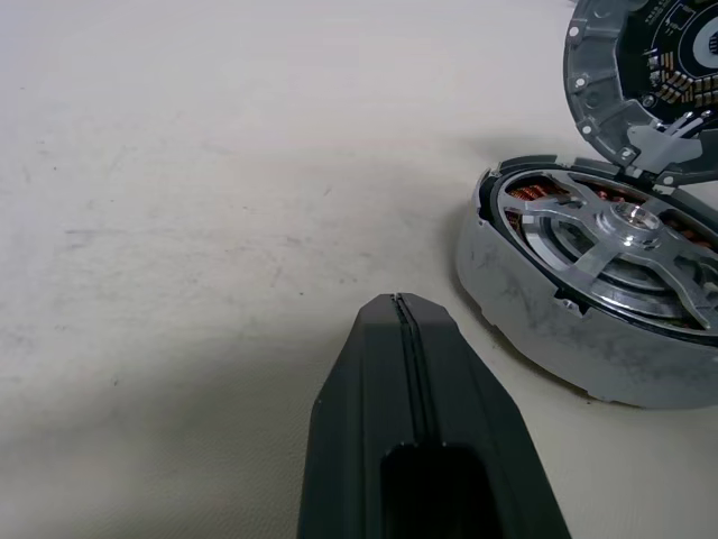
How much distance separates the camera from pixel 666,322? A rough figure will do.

Depth: 11 cm.

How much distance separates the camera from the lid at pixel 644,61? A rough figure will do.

Depth: 13 cm.

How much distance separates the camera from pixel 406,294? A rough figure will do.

Depth: 10 cm.

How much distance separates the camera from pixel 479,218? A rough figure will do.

Depth: 13 cm.

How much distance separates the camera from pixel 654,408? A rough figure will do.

Depth: 11 cm.

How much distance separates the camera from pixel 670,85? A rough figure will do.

Depth: 13 cm.

